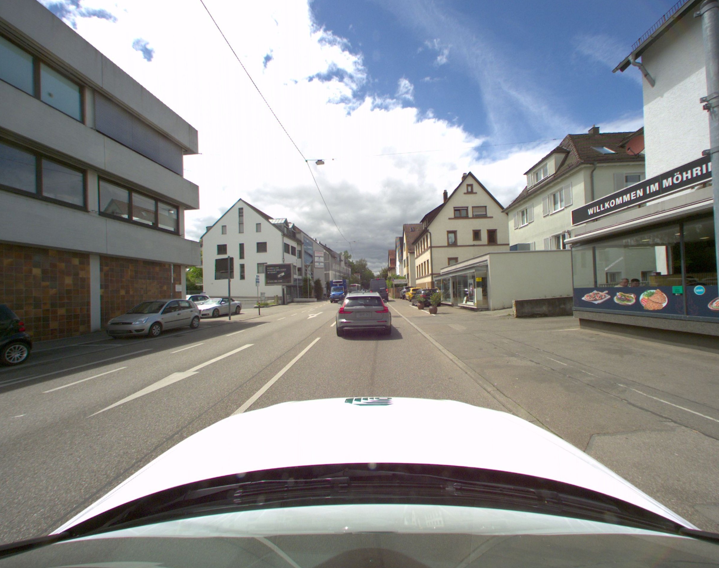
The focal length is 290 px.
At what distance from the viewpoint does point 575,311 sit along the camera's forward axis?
29.3 feet

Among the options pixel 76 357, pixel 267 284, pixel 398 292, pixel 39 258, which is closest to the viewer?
pixel 76 357

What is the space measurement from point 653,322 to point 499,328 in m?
3.95

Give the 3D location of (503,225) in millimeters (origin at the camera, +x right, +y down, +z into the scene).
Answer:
(15313, -6089, 30479)

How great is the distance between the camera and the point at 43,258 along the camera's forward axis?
11081 millimetres

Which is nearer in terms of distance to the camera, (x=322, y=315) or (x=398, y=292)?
(x=322, y=315)

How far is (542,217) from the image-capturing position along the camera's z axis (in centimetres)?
2021

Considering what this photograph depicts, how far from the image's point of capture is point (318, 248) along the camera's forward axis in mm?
56480

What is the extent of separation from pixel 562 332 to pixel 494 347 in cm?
323

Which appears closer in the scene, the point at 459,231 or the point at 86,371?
the point at 86,371

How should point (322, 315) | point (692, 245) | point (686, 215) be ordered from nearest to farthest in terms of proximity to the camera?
point (686, 215), point (692, 245), point (322, 315)

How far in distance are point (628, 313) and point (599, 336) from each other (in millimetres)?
869

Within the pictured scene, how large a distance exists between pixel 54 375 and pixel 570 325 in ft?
45.9

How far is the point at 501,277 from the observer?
50.2 ft

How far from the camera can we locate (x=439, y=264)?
30624 millimetres

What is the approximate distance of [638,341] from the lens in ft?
22.0

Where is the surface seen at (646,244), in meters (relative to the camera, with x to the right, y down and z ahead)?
(9.01, -1.22, 8.90)

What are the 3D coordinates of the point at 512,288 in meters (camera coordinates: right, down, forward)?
(8.21, 0.25, 15.26)

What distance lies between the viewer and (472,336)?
8.45m

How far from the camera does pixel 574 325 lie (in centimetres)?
949

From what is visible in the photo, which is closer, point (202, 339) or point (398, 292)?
point (202, 339)

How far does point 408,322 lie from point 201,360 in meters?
8.63

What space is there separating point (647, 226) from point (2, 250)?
1887 cm
